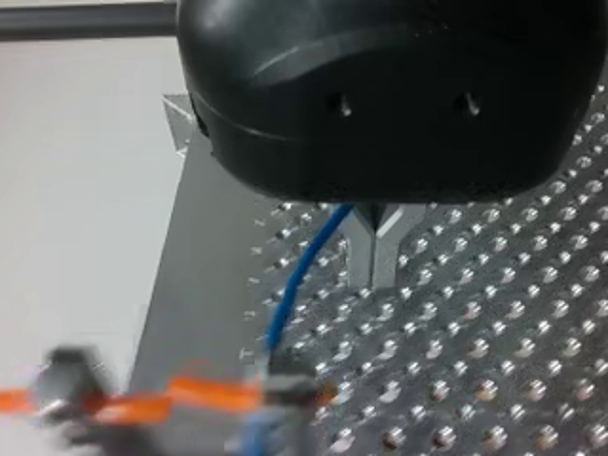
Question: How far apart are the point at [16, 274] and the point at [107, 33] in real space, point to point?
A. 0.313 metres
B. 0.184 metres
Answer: A

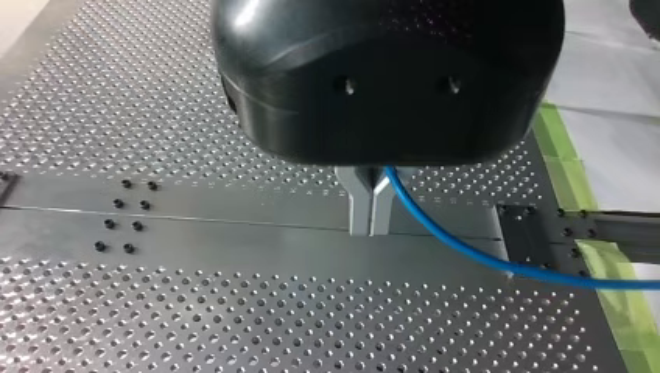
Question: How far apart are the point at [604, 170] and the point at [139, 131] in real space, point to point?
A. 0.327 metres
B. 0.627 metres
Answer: B

